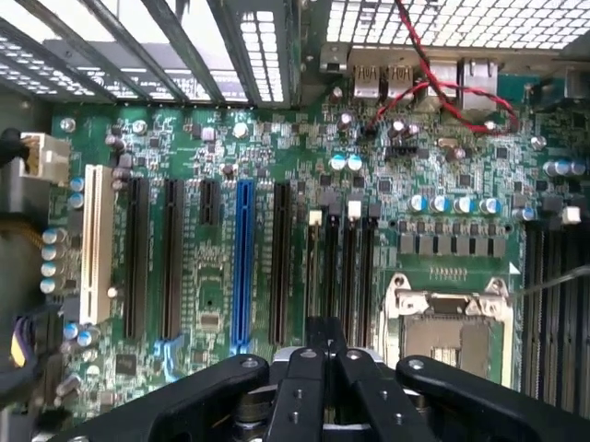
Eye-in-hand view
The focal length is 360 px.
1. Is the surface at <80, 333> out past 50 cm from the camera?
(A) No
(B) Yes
A
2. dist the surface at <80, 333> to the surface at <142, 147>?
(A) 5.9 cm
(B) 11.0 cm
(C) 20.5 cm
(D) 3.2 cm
B
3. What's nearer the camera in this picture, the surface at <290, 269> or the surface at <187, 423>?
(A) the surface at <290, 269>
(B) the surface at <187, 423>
B
